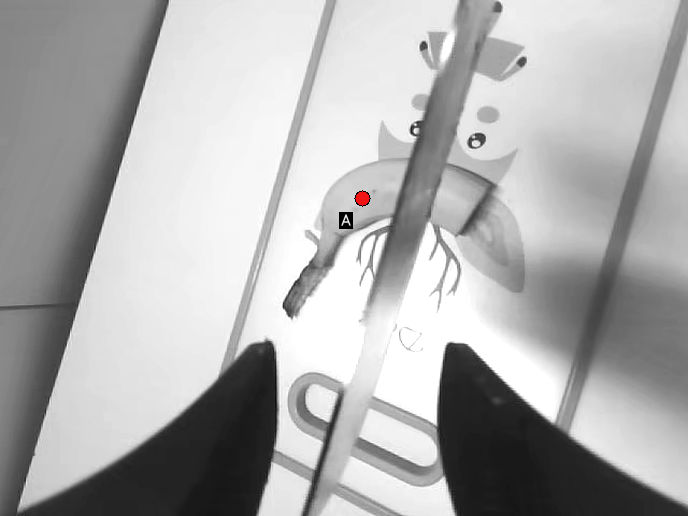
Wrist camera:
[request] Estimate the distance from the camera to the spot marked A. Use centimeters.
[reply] 33.1 cm
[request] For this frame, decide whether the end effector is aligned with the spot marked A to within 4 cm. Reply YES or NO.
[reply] YES
